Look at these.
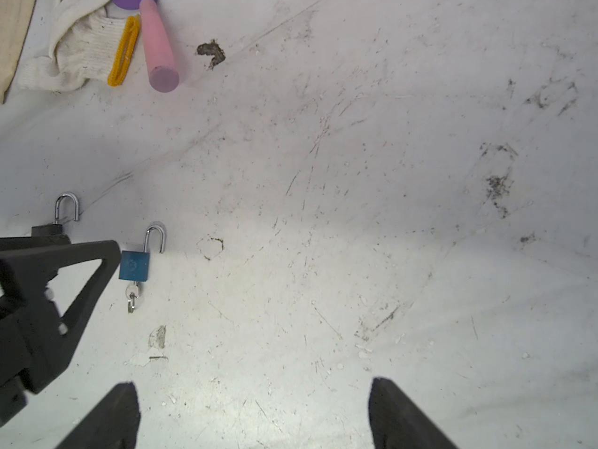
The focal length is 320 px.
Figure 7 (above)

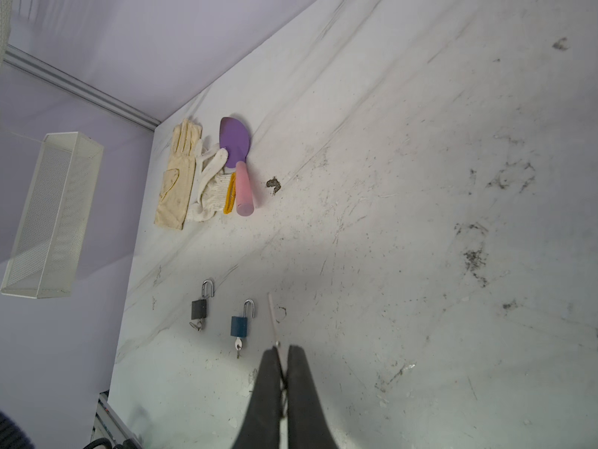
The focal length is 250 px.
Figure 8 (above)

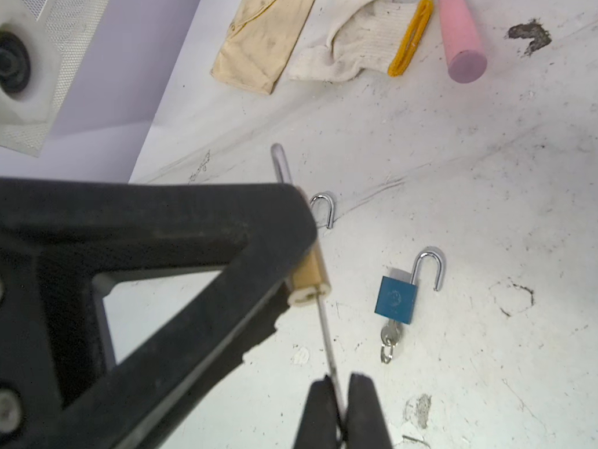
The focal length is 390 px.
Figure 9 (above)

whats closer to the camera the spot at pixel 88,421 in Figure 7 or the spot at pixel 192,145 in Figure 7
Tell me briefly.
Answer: It's the spot at pixel 88,421 in Figure 7.
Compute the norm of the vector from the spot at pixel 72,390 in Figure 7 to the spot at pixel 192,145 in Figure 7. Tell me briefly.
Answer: About 24.2 cm.
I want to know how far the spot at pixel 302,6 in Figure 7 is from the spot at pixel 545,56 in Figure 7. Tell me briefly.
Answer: Approximately 18.1 cm.
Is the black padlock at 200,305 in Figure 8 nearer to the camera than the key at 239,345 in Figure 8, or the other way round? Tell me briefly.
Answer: I'd say the key.
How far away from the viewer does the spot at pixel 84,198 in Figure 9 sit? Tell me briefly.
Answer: I'd say 8.7 cm.
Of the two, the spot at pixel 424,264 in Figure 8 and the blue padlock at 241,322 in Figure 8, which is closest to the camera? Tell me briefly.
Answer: I'd say the spot at pixel 424,264 in Figure 8.
